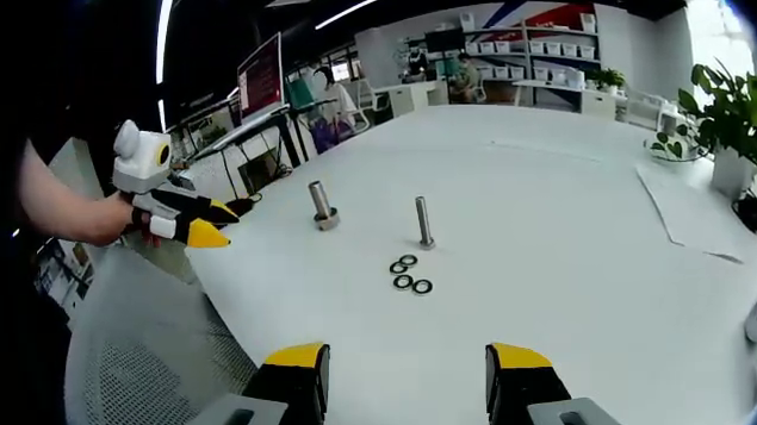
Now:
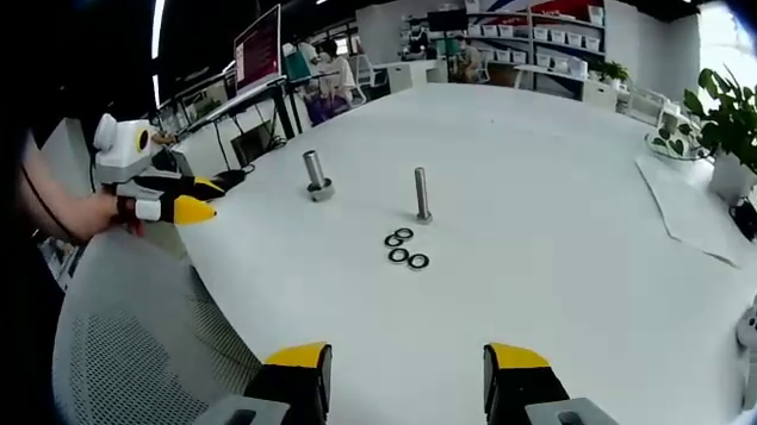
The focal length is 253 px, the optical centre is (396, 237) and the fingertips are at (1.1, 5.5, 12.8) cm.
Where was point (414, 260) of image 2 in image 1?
[418, 285]
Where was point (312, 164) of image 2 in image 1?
[318, 195]
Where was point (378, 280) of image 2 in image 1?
[382, 306]
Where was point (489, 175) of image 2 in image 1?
[489, 198]
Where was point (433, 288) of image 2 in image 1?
[436, 312]
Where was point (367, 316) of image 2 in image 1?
[373, 339]
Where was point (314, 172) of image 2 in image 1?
[319, 202]
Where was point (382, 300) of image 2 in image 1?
[387, 325]
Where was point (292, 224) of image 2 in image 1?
[299, 253]
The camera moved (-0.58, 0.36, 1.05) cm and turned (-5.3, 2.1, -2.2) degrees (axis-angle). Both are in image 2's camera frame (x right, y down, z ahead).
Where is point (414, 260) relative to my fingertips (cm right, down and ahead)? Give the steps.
In image 1: (418, 285)
Lens distortion: small
Corrected for the turn = (418, 285) rotated by (5.3, -2.1, 2.2) degrees = (407, 262)
Parallax in x = 407 − 414 = -7 px, too small to triangulate
Depth by eye ≈ 22.8 cm
Right of the camera = (x − centre x) × depth / focal length = (414 − 396) × 22.8 / 253 = 1.6 cm
Down from the camera = (y − centre y) × depth / focal length = (260 − 237) × 22.8 / 253 = 2.1 cm
Offset = (right, down, depth) − fingertips = (1.6, 2.1, 22.8) − (1.1, 5.5, 12.8) = (0.5, -3.4, 10.0) cm
Between the fingers? no
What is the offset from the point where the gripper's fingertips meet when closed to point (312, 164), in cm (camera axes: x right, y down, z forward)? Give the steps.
In image 1: (318, 195)
Lens distortion: small
Corrected for the turn = (318, 195) rotated by (5.3, -2.1, 2.2) degrees = (308, 167)
Parallax in x = 308 − 312 = -4 px, too small to triangulate
Depth by eye ≈ 30.8 cm
Right of the camera ≈ -10.9 cm
Down from the camera ≈ -9.5 cm
Offset = (right, down, depth) − fingertips = (-10.9, -9.5, 30.8) − (1.1, 5.5, 12.8) = (-12.0, -15.0, 18.0) cm
Between the fingers? no
